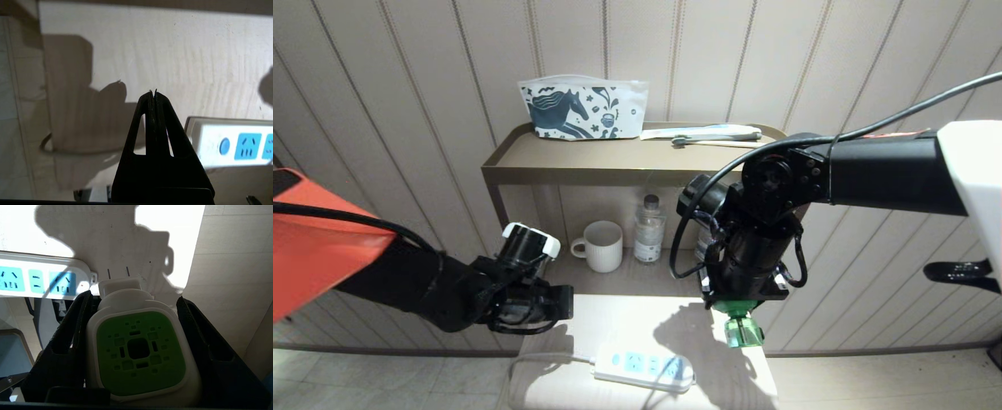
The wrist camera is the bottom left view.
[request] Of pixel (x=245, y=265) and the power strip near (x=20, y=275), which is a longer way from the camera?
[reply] Given pixel (x=245, y=265) and the power strip near (x=20, y=275), the farther one from the lens is pixel (x=245, y=265).
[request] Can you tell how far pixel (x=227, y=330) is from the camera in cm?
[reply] Looking through the camera, pixel (x=227, y=330) is about 144 centimetres away.
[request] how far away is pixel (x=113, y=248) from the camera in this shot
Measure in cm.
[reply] The scene depth at pixel (x=113, y=248) is 25 centimetres.
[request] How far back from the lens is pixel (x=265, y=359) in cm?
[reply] The z-distance from the camera to pixel (x=265, y=359) is 142 centimetres.
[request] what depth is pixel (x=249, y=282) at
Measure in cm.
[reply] Along the camera's viewing axis, pixel (x=249, y=282) is 121 centimetres out.
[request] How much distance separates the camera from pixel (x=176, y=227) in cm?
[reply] The scene depth at pixel (x=176, y=227) is 25 centimetres.
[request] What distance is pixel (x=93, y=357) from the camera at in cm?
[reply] Pixel (x=93, y=357) has a depth from the camera of 8 centimetres.
